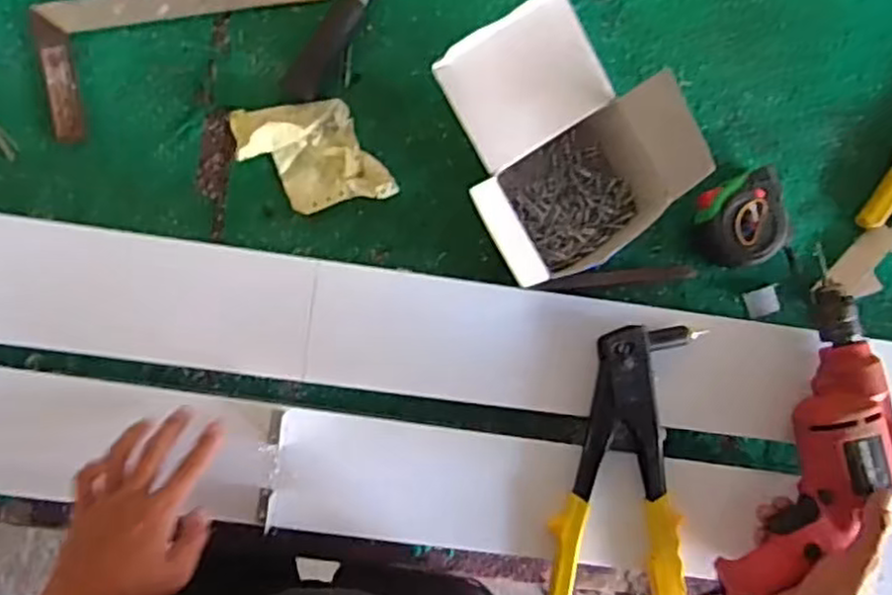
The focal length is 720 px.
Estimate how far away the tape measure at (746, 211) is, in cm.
64.4
